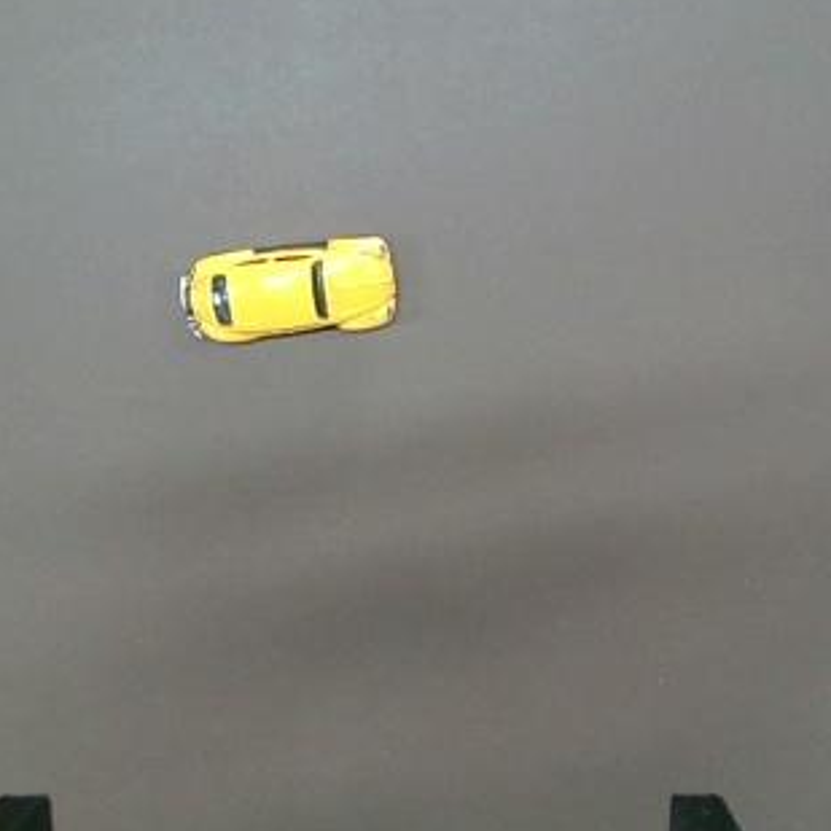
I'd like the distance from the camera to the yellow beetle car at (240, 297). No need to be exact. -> approx. 0.53 m
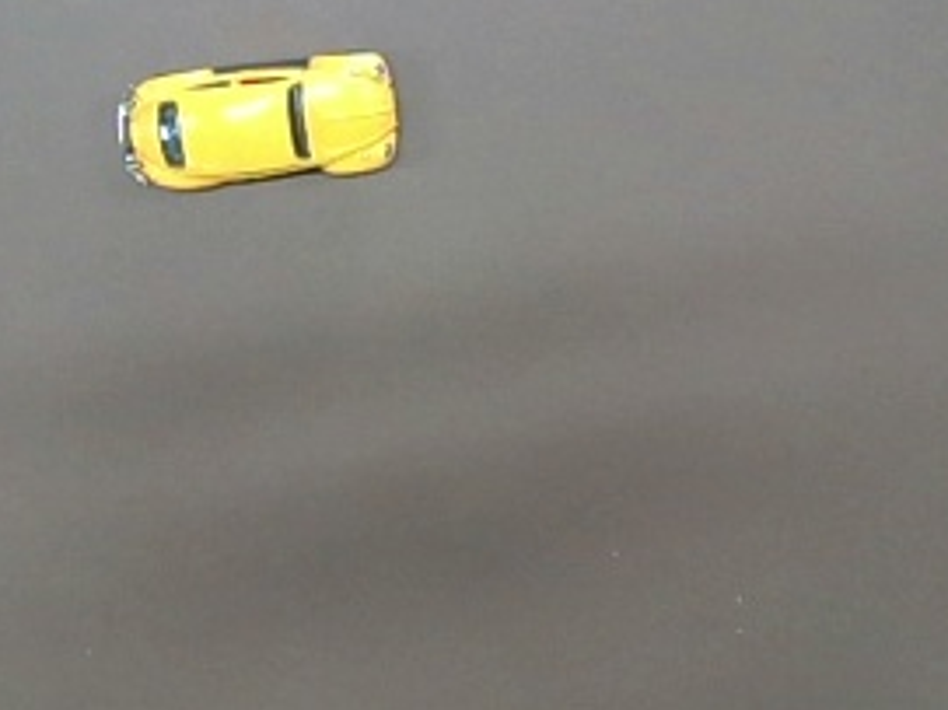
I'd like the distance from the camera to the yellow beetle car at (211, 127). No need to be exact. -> approx. 0.53 m
